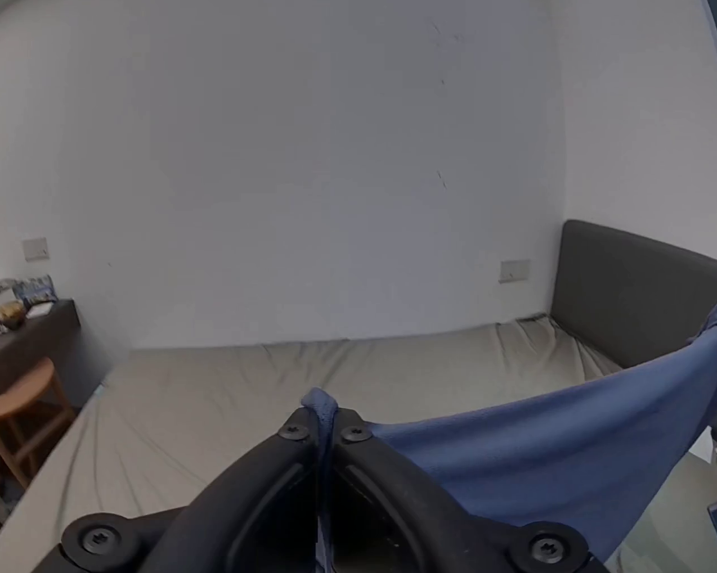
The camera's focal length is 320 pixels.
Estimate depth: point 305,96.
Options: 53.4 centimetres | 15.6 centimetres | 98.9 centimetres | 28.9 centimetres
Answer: 98.9 centimetres
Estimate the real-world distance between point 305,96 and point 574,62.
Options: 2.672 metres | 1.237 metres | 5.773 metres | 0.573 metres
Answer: 1.237 metres
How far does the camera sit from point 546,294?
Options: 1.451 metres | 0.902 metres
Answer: 1.451 metres
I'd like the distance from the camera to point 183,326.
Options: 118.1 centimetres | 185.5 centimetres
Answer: 118.1 centimetres
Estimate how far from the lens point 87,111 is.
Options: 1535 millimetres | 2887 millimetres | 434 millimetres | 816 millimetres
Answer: 816 millimetres
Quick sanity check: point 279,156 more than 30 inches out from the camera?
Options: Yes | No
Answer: Yes
